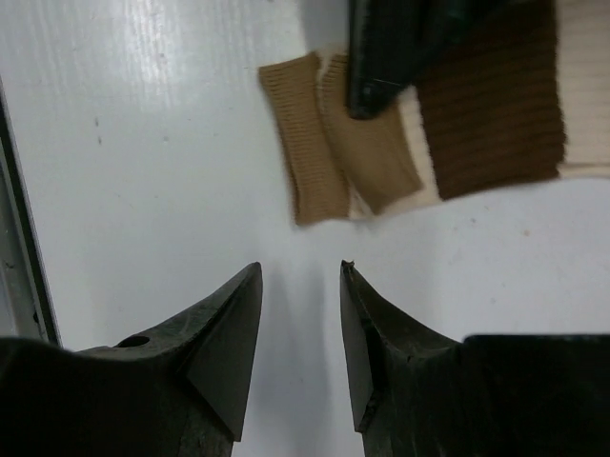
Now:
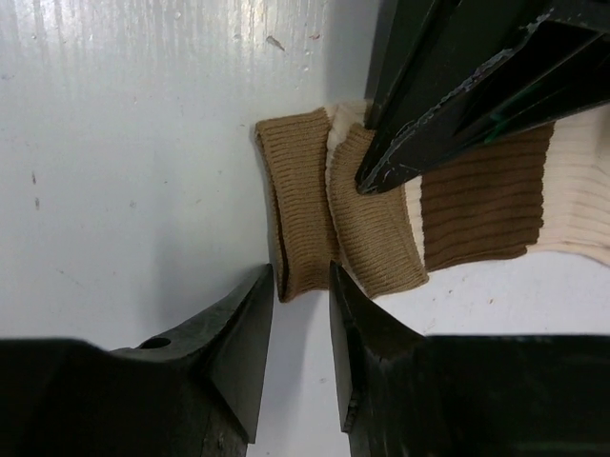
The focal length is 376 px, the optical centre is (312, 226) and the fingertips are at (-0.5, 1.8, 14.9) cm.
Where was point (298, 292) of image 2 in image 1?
[312, 218]
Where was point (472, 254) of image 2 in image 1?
[490, 178]
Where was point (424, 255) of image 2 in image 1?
[435, 180]
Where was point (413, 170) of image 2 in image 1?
[393, 85]
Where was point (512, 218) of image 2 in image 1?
[529, 136]
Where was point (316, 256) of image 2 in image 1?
[326, 184]
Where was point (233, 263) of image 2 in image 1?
[252, 188]
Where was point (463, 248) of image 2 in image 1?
[478, 171]
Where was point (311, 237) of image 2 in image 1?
[318, 166]
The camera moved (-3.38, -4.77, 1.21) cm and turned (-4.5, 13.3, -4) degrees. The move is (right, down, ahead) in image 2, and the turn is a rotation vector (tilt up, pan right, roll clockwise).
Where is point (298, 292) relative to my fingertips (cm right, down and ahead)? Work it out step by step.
Same point in image 1: (312, 218)
Lens distortion: small
Without the rotation = (312, 218) rotated by (4.5, -13.3, 4) degrees = (225, 185)
Shift in y = 185 - 292 = -107 px
Pixels from centre = 185 - 226 = -41 px
Depth = (focal length * move down - pixels from centre * move ahead) / shift = (376 * (-4.77) - (-41) * 1.21) / (-107) = (-1793.52 - (-49.61)) / (-107) = -1743.91 / (-107) = 16.3 cm
Right of the camera = (x - centre x) * depth / focal length = (298 - 312) * 16.3 / 376 = -0.6 cm
Down from the camera = (y - centre y) * depth / focal length = (292 - 226) * 16.3 / 376 = 2.9 cm
Offset = (right, down, depth) - fingertips = (-0.6, 2.9, 16.3) - (-0.5, 1.8, 14.9) = (-0.1, 1.1, 1.4) cm
If I closed now, would that point be between the fingertips? maybe
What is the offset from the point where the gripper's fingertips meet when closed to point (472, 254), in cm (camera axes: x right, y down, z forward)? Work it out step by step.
Same point in image 1: (490, 178)
Lens distortion: small
Without the rotation = (490, 178) rotated by (4.5, -13.3, 4) degrees = (397, 161)
Shift in y = 161 - 254 = -93 px
Pixels from centre = 161 - 226 = -65 px
Depth = (focal length * move down - pixels from centre * move ahead) / shift = (376 * (-4.77) - (-65) * 1.21) / (-93) = (-1793.52 - (-78.65)) / (-93) = -1714.87 / (-93) = 18.4 cm
Right of the camera = (x - centre x) * depth / focal length = (472 - 312) * 18.4 / 376 = 7.8 cm
Down from the camera = (y - centre y) * depth / focal length = (254 - 226) * 18.4 / 376 = 1.4 cm
Offset = (right, down, depth) - fingertips = (7.8, 1.4, 18.4) - (-0.5, 1.8, 14.9) = (8.3, -0.4, 3.5) cm
If I closed now, would that point be between the fingertips? no
